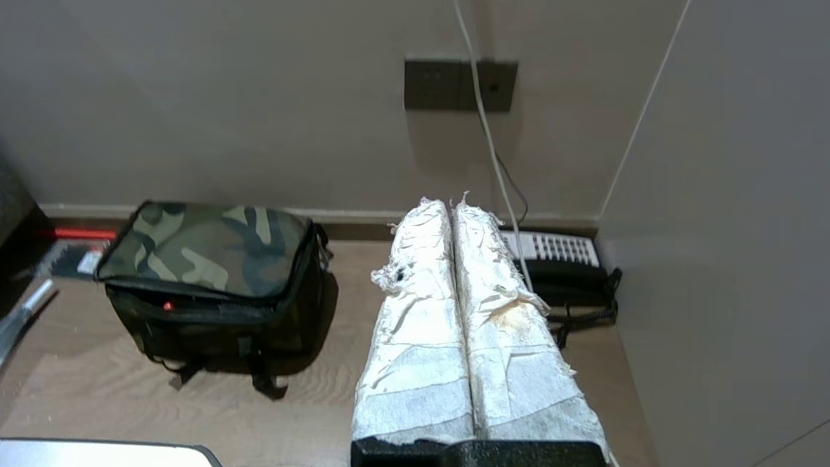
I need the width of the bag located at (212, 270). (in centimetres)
36.3
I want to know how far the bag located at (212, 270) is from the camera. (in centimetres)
73.7
